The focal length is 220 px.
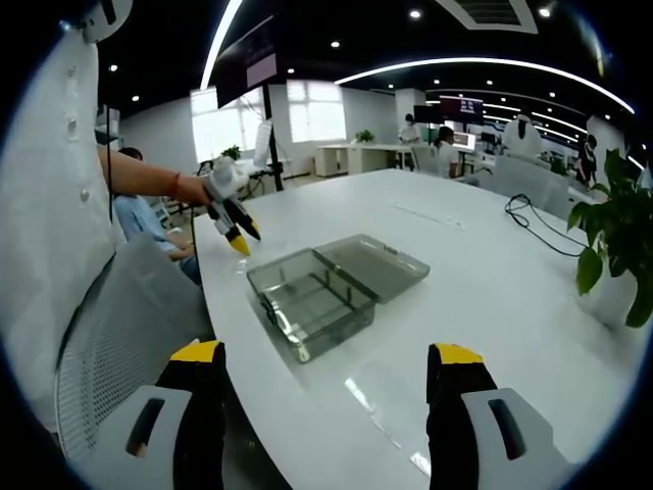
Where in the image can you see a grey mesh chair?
(123, 327)

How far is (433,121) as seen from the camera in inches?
112.97

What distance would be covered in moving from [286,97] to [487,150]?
5673 mm

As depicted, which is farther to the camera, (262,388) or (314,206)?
(314,206)

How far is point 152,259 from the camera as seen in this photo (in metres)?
0.255

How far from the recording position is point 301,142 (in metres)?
4.904

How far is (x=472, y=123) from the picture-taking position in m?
1.848

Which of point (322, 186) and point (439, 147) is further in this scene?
point (439, 147)

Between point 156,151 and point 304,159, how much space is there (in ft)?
11.993

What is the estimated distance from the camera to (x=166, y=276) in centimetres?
27.3

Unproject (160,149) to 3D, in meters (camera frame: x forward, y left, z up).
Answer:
(3.274, 3.620, 2.188)

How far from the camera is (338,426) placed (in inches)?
6.02

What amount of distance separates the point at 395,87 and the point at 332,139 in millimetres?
2526

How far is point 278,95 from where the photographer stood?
414.9 cm

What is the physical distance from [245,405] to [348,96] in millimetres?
6537

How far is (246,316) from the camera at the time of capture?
29.1 centimetres

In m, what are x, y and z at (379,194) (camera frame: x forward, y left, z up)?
(0.784, -0.196, 0.211)

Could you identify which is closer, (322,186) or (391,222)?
(391,222)
